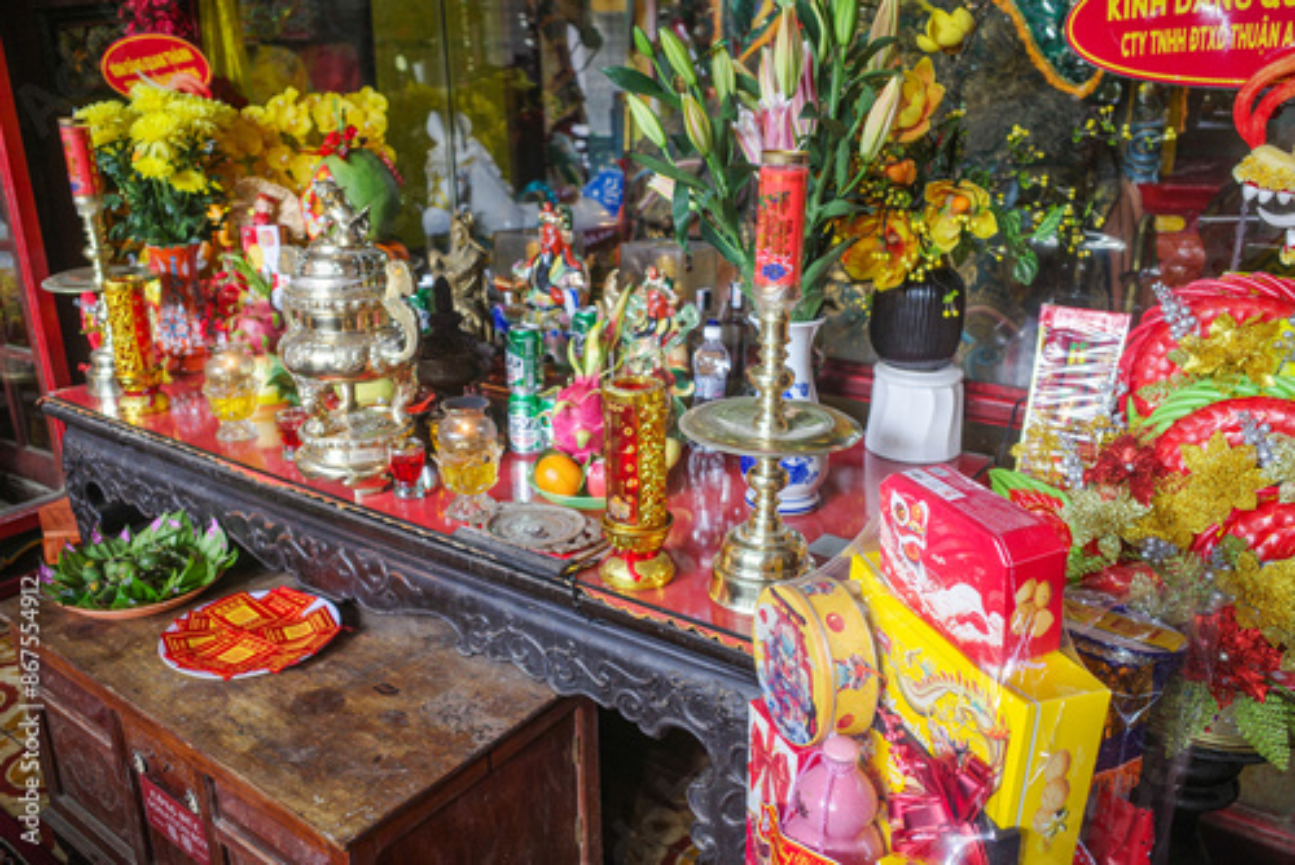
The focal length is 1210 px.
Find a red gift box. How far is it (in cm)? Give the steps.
Location: (972, 565)
Edge pixels: (887, 477), (1055, 648)
Size in the image = √((1055 - 887)² + (648 - 477)²) = 240 px
Real size ≈ 20.6 cm
Distance = focal length × real size / size in the image = 1210 × 20.6 / 240 = 103.9 cm
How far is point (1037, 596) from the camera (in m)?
1.02
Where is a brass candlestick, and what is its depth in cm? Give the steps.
Location: (767, 413)
Edge pixels: (752, 609), (788, 154)
Size in the image = √((788 - 752)² + (609 - 154)²) = 456 px
Real size ≈ 54.5 cm
Distance = focal length × real size / size in the image = 1210 × 54.5 / 456 = 144.6 cm
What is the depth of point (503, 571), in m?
1.66
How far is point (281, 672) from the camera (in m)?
1.80
